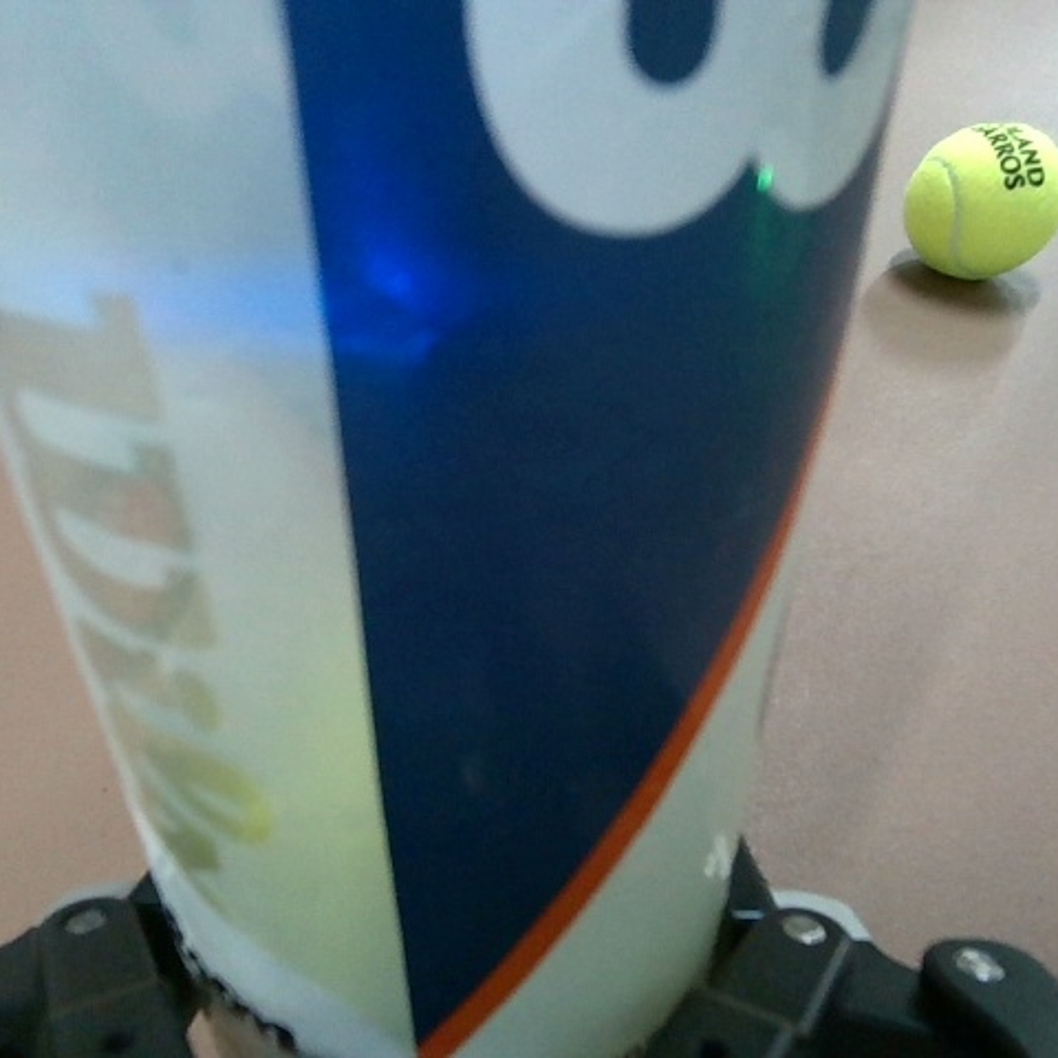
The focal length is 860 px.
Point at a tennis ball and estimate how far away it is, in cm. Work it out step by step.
Location: (990, 192)
Edges: (954, 133), (1019, 263)
Span in the image = √((1019 - 954)² + (263 - 133)²) = 145 px
True span ≈ 6.5 cm
Depth = focal length · true span / span in the image = 860 · 6.5 / 145 = 38.6 cm
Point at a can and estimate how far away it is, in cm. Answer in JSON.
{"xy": [402, 331], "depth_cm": 5.1}
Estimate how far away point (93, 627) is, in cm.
6.9
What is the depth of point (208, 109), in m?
0.046
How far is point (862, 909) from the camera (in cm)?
18.8
